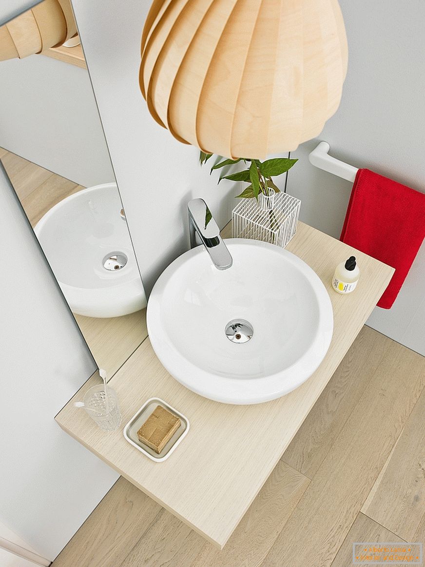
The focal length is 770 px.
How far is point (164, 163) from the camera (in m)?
1.53
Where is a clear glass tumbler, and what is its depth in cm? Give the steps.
Position in the image: (103, 408)
Edge pixels: (91, 386), (115, 429)
Span in pixels = √((115 − 91)² + (429 − 386)²) = 49 px
Physical span ≈ 9.8 cm
Depth = focal length × physical span ÷ span in pixels = 770 × 9.8 ÷ 49 = 154.0 cm
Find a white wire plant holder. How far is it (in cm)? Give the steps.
Position in the image: (267, 218)
Edge pixels: (232, 222), (299, 215)
Span in pixels = √((299 − 232)² + (222 − 215)²) = 67 px
Physical span ≈ 15.7 cm
Depth = focal length × physical span ÷ span in pixels = 770 × 15.7 ÷ 67 = 180.4 cm
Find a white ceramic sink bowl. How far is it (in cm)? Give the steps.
Position in the image: (250, 300)
Edge pixels: (148, 320), (332, 323)
Span in pixels = √((332 − 148)² + (323 − 320)²) = 184 px
Physical span ≈ 39.0 cm
Depth = focal length × physical span ÷ span in pixels = 770 × 39.0 ÷ 184 = 163.2 cm
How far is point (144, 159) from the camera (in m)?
1.47
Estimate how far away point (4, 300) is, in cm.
137.4
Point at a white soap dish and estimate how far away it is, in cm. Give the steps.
Position in the image: (141, 420)
Edge pixels: (127, 423), (183, 438)
Span in pixels = √((183 − 127)² + (438 − 423)²) = 58 px
Physical span ≈ 11.9 cm
Depth = focal length × physical span ÷ span in pixels = 770 × 11.9 ÷ 58 = 158.0 cm
